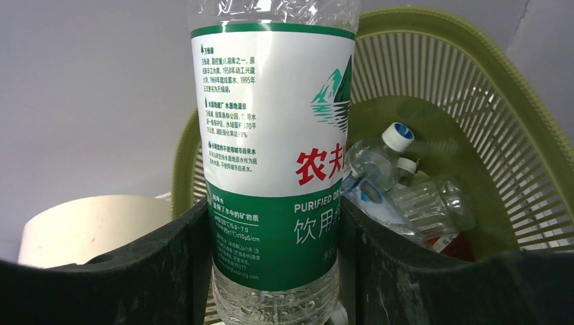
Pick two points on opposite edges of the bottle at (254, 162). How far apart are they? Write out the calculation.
True size ≈ 5.1 cm
Endpoints: (203, 162), (343, 162)
Size in the image = 343 − 203 = 140 px
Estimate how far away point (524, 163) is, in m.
0.177
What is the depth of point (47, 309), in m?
0.044
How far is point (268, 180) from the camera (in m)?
0.095
